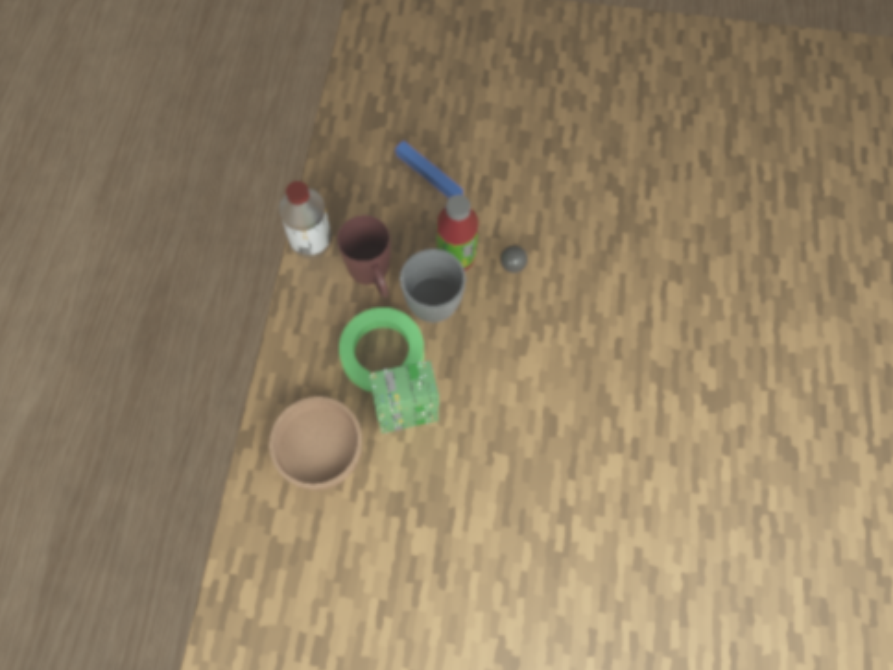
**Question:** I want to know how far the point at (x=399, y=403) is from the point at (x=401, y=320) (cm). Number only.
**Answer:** 17.4

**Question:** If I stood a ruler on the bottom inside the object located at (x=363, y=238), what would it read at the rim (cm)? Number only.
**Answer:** 7.9

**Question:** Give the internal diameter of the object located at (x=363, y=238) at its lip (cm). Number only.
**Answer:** 6.9

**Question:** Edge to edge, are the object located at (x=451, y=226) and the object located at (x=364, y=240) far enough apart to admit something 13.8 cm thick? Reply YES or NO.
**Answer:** NO

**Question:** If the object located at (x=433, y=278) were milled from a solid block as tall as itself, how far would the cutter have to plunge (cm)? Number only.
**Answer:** 6.7

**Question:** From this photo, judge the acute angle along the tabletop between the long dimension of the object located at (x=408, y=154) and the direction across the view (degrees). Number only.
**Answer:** 43

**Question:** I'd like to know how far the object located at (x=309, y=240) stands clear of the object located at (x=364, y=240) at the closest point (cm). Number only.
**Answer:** 2.8

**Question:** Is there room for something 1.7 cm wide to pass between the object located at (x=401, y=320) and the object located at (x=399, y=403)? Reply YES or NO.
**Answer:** NO

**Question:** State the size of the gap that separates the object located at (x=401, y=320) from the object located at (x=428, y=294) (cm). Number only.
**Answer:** 0.9

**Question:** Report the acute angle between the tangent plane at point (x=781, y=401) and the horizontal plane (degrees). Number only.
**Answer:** 0

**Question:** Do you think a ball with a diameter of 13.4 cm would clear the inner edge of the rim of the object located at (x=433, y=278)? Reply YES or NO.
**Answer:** NO

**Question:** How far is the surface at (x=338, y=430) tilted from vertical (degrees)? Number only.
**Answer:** 89

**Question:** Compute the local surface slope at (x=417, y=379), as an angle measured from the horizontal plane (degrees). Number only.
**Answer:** 0

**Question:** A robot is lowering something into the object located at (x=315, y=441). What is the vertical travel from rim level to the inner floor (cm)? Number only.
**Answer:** 2.8

